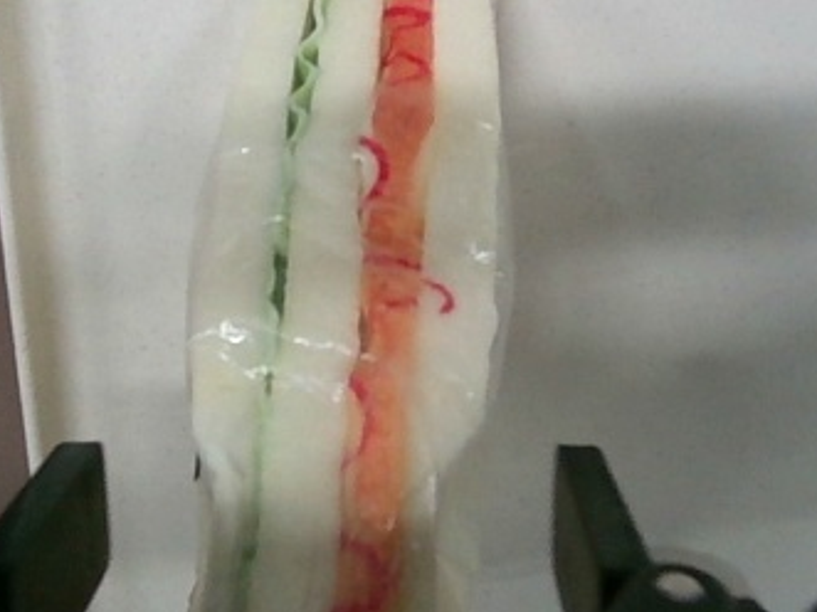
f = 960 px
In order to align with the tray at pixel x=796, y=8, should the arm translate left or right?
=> I'd say right.
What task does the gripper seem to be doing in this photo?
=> Picking up a wrapped sandwich
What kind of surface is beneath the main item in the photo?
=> It is a plain, pale white or light grey surface with a raised edge at the left.
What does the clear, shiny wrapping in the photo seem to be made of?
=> Thin clear plastic
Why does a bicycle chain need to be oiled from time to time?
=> Oil reduces friction and wear between the moving links and helps prevent rust.
